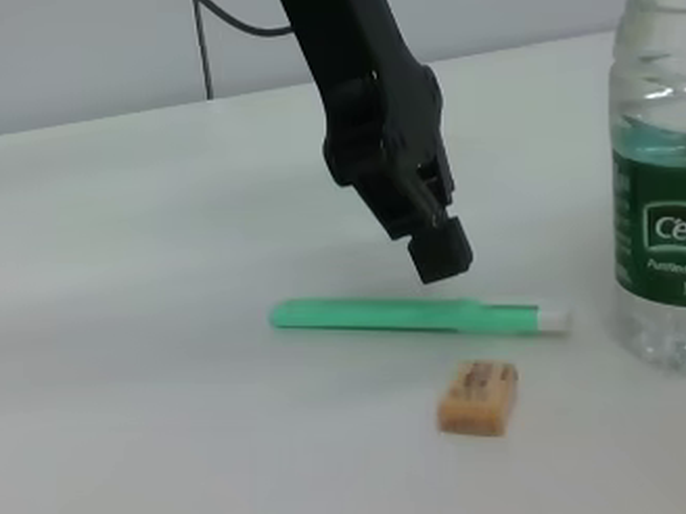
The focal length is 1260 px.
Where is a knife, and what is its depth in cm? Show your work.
Position in the image: (417, 316)
Edge pixels: (270, 316), (572, 316)
Size in pixels = 572 − 270 = 302 px
Actual size ≈ 12.7 cm
Depth = focal length × actual size ÷ size in pixels = 1260 × 12.7 ÷ 302 = 53.0 cm
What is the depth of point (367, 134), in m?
0.446
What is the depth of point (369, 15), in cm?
44.2
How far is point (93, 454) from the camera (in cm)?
45.2
